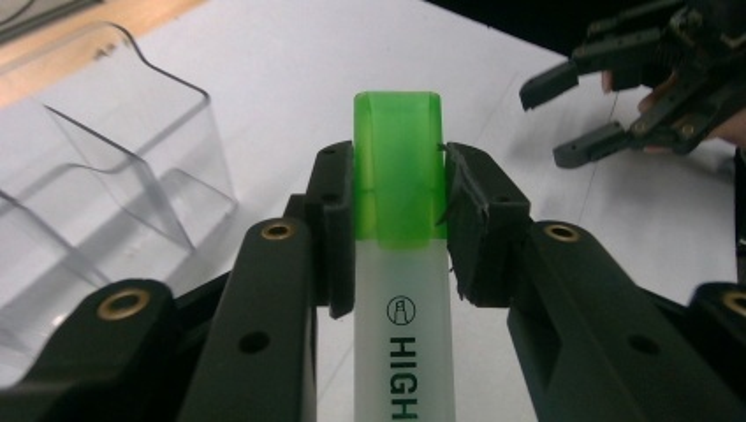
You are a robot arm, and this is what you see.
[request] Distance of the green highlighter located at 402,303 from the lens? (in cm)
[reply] The green highlighter located at 402,303 sits about 9.1 cm away.
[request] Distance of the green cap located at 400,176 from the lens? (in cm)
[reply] The green cap located at 400,176 sits about 9.0 cm away.
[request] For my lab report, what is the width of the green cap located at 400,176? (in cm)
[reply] 2.1 cm
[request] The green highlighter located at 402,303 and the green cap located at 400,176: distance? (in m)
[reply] About 0.030 m.
